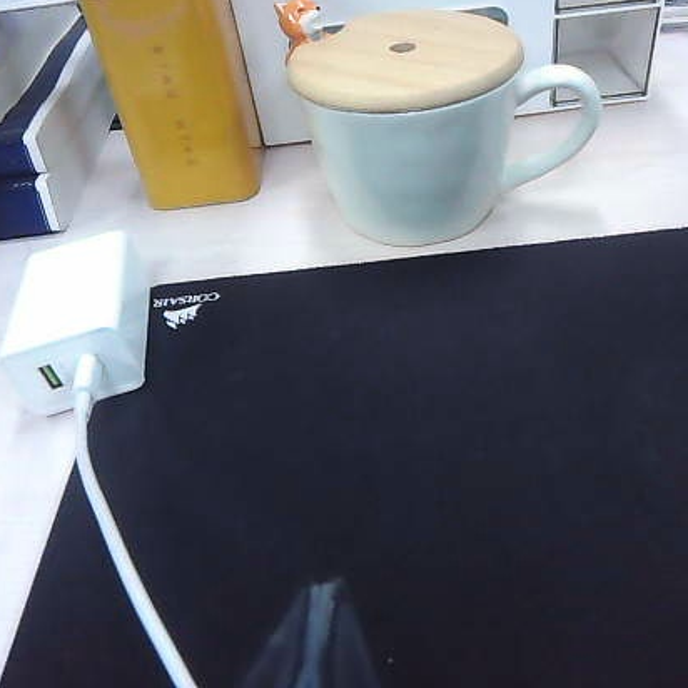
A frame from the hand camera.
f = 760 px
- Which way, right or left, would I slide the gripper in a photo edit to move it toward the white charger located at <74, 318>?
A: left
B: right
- A
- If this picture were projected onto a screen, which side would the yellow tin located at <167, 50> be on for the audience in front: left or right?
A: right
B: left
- B
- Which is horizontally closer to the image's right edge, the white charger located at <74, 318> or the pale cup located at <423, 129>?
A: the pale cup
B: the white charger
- A
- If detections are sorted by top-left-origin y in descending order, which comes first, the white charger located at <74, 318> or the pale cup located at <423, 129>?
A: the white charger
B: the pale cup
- A
